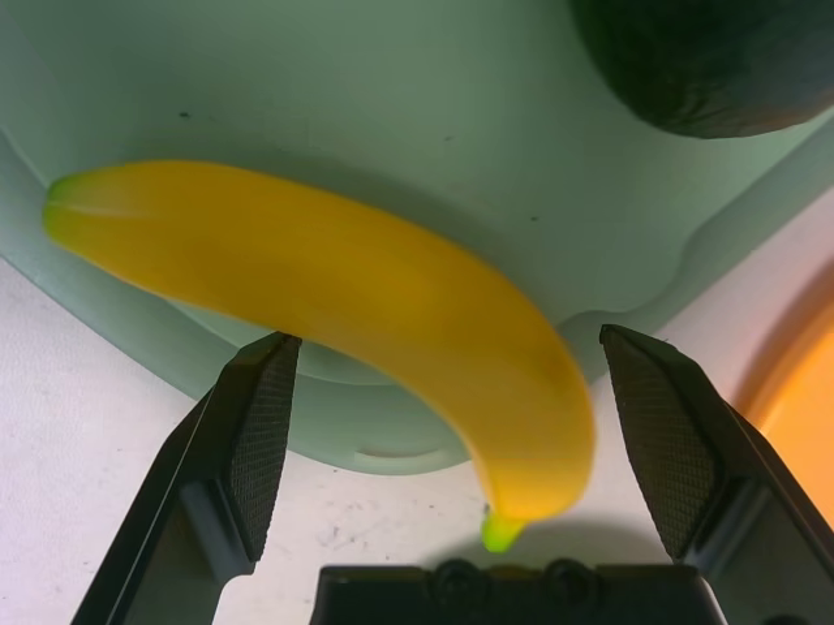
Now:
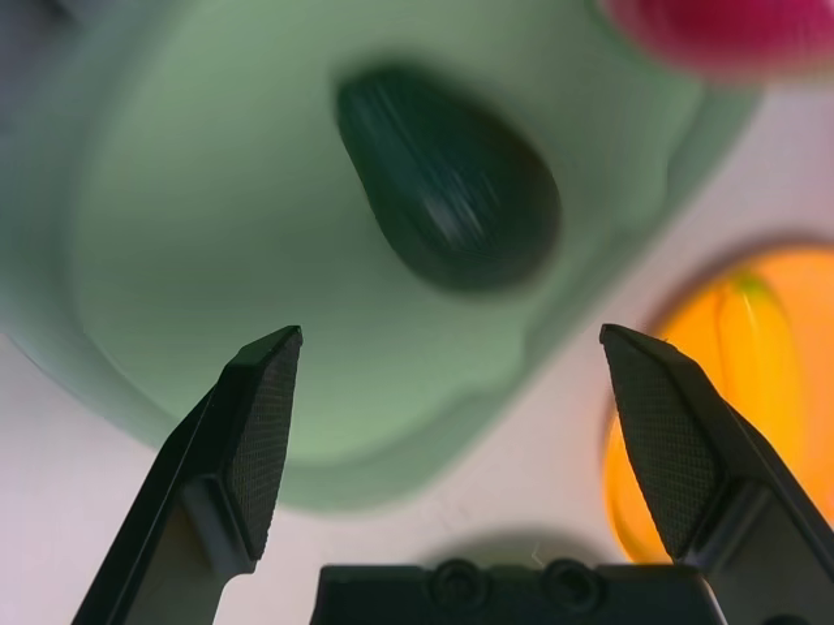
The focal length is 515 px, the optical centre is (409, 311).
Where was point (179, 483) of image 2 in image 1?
on the gripper
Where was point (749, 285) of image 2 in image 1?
out of view
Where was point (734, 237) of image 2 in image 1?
out of view
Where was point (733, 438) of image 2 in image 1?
on the gripper
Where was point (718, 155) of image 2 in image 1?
out of view
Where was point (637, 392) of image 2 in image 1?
on the gripper
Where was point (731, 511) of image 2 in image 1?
on the gripper
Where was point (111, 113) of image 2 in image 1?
out of view
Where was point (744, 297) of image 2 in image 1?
out of view
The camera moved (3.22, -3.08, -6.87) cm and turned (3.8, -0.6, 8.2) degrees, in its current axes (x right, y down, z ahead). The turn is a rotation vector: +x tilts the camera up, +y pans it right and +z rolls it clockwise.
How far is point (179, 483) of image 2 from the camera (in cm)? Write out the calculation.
In image 1: it moves with the camera, so can't triangulate
Depth ≈ 7.8 cm
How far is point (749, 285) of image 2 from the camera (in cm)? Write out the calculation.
In image 1: out of view, so can't triangulate
Depth ≈ 24.1 cm
